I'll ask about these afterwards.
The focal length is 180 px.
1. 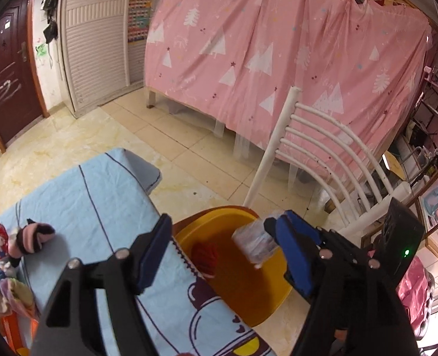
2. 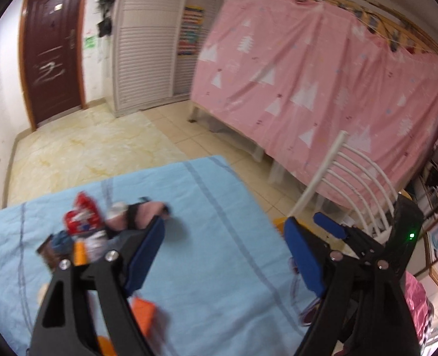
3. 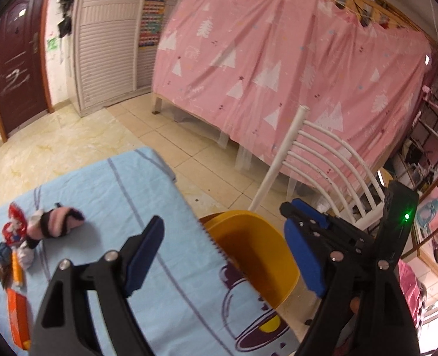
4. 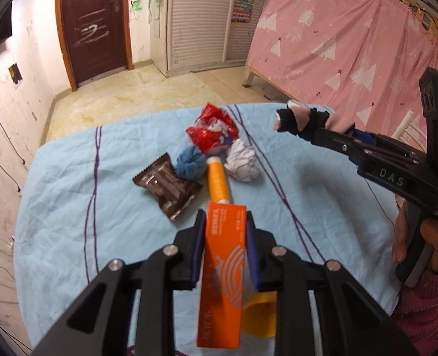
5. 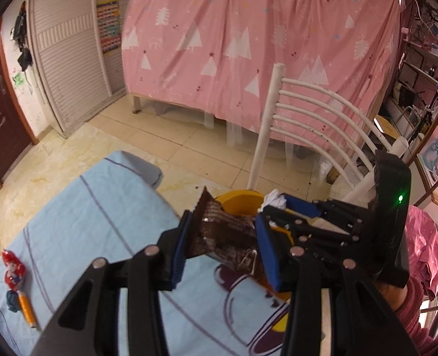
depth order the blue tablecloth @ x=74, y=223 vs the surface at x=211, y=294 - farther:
the blue tablecloth @ x=74, y=223
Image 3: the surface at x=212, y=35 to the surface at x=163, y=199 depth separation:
31.8 in
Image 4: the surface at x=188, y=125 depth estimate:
9.2 in
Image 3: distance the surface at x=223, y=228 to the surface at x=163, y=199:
7.6 in
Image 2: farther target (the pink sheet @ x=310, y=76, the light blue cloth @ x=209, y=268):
the pink sheet
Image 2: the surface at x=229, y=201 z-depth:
12.3 in
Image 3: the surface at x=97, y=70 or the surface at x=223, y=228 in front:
the surface at x=223, y=228
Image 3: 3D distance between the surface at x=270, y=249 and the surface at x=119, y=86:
88.4 in
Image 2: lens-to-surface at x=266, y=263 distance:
9.4 in
